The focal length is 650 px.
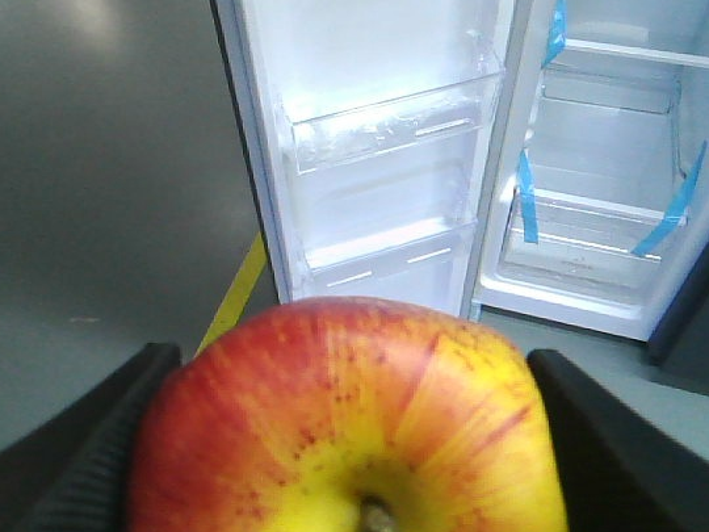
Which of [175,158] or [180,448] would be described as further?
[175,158]

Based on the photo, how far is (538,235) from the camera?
127.4 centimetres

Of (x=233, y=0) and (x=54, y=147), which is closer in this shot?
(x=233, y=0)

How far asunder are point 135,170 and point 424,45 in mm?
1210

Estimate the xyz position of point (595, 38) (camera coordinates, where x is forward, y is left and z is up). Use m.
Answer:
(1.359, -0.512, 0.484)

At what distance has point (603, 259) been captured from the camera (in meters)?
1.279

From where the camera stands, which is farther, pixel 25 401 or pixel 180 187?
pixel 180 187

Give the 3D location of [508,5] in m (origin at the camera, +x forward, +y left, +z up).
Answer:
(0.754, -0.183, 0.309)

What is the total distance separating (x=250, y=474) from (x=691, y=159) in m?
1.271

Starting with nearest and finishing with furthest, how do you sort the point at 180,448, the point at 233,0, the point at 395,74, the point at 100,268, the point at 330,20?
the point at 180,448 → the point at 233,0 → the point at 330,20 → the point at 395,74 → the point at 100,268

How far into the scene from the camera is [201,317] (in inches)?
58.45

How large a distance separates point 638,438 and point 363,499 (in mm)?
38

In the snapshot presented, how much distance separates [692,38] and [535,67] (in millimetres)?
529

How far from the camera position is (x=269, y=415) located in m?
0.091

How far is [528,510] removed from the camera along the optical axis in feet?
0.294

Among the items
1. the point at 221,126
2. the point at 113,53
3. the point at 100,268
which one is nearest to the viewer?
the point at 100,268

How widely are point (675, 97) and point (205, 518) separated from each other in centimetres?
149.0

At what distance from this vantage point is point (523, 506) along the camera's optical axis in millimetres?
89

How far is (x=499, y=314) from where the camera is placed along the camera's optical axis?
1458 millimetres

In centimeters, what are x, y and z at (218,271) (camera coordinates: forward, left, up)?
(156.2, 32.7, -1.2)

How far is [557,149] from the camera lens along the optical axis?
1504 mm

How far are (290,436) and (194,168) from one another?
1768mm

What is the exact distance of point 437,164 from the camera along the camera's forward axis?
3.166 feet
